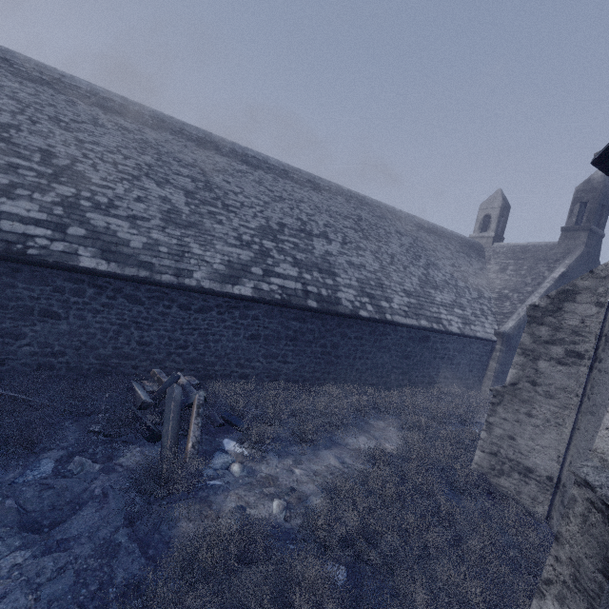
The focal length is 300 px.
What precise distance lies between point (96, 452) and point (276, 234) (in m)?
8.07

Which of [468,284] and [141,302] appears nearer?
[141,302]

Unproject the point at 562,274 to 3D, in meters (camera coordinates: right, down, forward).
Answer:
(13.25, -1.54, 15.62)

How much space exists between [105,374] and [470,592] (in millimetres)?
7909

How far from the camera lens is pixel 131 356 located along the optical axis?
296 inches

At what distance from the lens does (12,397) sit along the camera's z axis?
17.9 ft

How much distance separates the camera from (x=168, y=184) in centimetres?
1002

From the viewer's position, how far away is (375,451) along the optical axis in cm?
666

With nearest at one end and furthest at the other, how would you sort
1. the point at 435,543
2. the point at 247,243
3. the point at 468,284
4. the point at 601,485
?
the point at 601,485
the point at 435,543
the point at 247,243
the point at 468,284

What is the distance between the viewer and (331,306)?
977 cm

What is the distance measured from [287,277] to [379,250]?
5.96 meters

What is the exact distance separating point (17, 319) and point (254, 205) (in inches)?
307

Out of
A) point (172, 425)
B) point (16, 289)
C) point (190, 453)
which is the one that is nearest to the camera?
point (190, 453)

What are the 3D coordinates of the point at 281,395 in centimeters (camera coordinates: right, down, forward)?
(-64, 249, 833)

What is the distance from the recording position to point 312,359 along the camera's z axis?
9875mm

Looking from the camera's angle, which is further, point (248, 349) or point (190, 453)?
point (248, 349)

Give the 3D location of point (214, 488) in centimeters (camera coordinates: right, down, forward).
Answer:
(-143, 293, 484)

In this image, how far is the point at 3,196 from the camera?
6.79 m

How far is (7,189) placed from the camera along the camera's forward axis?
6.93 meters

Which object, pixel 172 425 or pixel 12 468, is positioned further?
pixel 172 425

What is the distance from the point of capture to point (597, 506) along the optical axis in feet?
9.84

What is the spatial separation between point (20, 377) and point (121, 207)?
184 inches

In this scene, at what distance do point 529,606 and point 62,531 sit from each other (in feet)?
18.3
